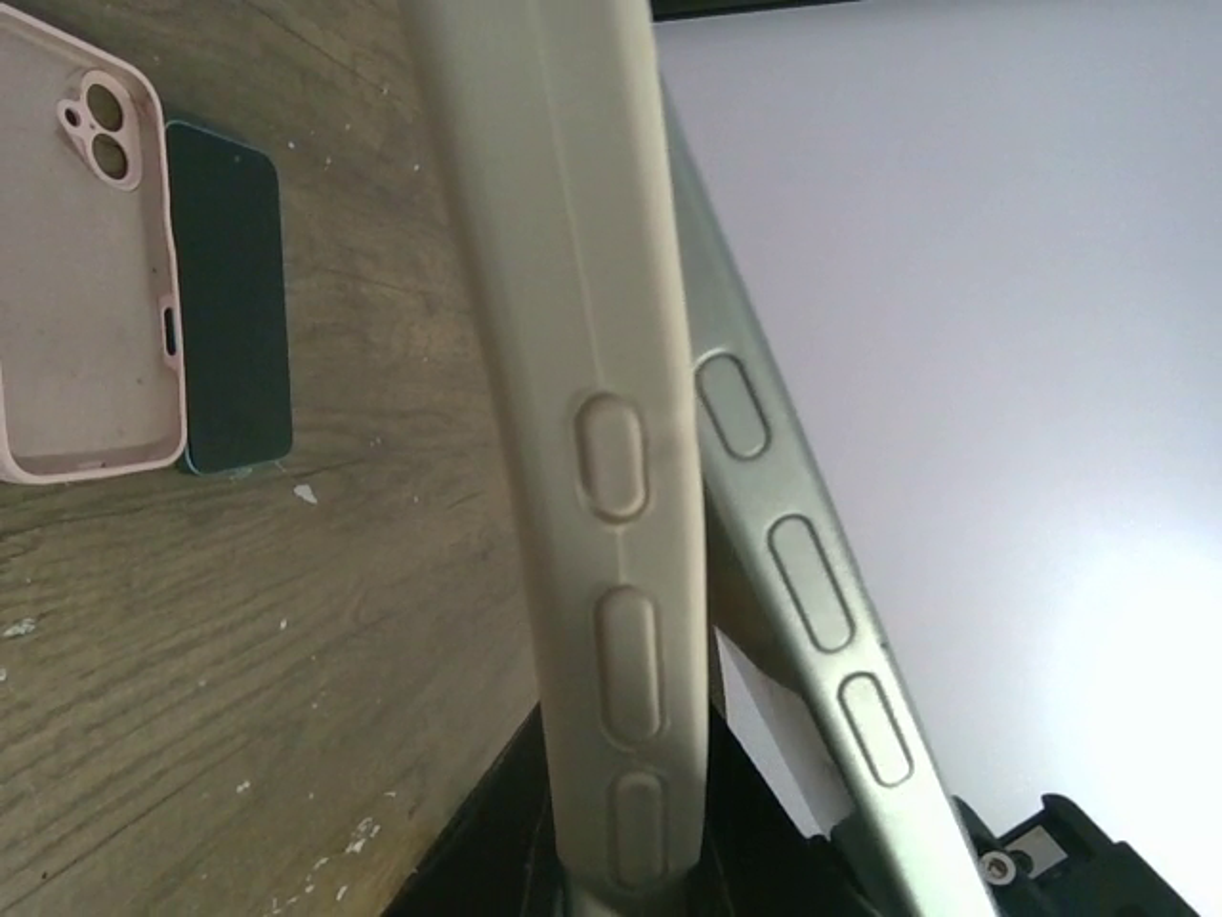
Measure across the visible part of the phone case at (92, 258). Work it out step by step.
Physical span ~ 15.3 cm
Edges: (92, 48), (92, 476)
Span in the image = 476 - 48 = 428 px
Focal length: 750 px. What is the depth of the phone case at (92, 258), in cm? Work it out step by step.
Depth = focal length * physical span / span in the image = 750 * 15.3 / 428 = 26.8 cm
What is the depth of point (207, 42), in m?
0.328
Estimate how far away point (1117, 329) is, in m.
0.730
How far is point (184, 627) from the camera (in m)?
0.321
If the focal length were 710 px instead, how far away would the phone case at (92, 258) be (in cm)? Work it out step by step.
Depth = focal length * physical span / span in the image = 710 * 15.3 / 428 = 25.4 cm
